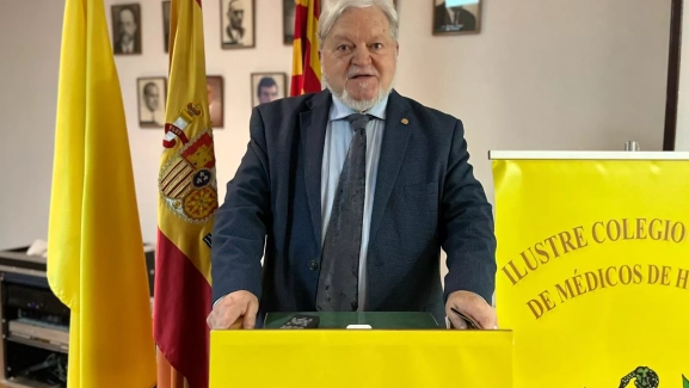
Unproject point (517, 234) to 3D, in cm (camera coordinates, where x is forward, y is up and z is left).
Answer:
(155, -11, -49)

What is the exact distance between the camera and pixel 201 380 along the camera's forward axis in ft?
5.28

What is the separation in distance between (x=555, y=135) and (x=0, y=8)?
3.21 meters

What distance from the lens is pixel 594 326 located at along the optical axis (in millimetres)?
1502

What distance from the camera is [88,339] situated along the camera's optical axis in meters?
1.45

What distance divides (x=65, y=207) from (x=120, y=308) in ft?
1.00

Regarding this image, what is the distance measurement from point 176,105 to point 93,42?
0.26m

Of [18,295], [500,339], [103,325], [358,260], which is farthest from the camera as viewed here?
[18,295]

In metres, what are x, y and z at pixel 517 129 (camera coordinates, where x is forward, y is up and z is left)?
(2.30, 0.27, -0.73)

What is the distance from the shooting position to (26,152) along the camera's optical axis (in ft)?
11.0

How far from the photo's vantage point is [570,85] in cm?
220

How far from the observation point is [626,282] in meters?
1.48

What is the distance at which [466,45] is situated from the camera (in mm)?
2329

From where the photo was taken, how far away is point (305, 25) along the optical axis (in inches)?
87.6

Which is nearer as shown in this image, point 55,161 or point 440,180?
point 440,180

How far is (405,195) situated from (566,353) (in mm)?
757

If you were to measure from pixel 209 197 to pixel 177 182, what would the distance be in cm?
10

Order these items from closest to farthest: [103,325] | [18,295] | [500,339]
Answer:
[500,339] < [103,325] < [18,295]

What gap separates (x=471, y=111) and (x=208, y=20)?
1.41 metres

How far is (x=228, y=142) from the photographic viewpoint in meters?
2.85

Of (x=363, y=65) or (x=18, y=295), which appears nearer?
(x=363, y=65)

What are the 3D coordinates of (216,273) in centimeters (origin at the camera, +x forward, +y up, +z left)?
(103, -15, 24)
